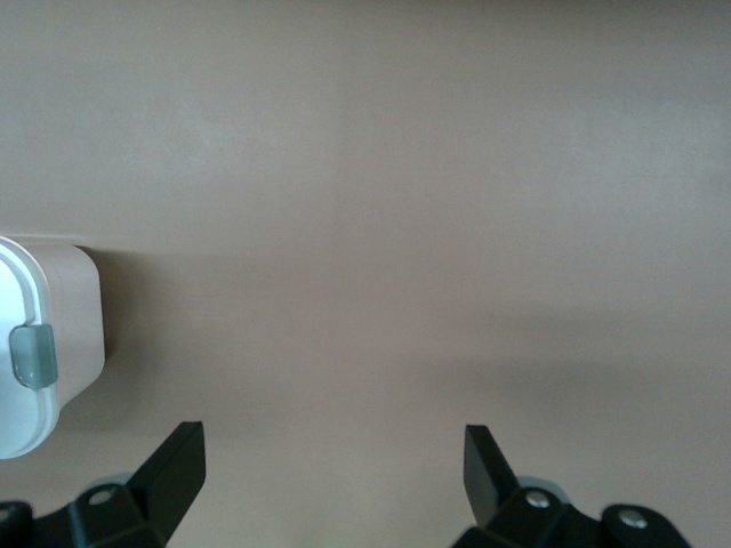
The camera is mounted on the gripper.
How far does the lid sit from the gripper fingertips? No need to be exact. -> About 434 mm.
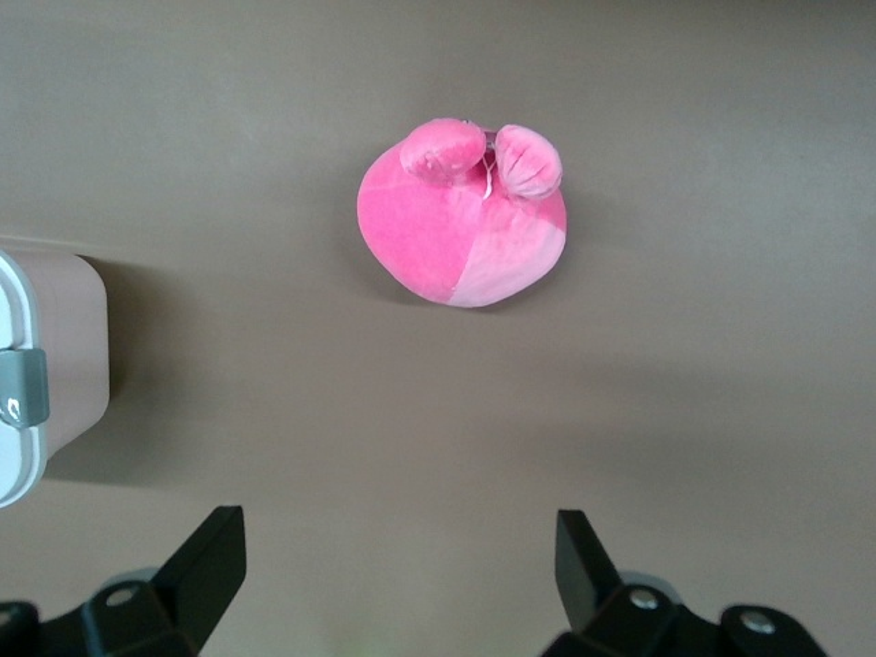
How far does the white lid sit from the gripper fingertips? No need to be exact. -> About 440 mm.
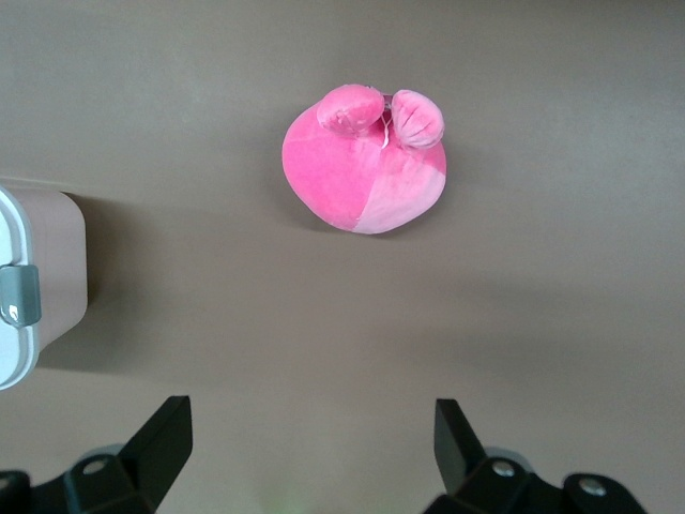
How far does the lid sit from the gripper fingertips? No need to be exact. -> About 415 mm.
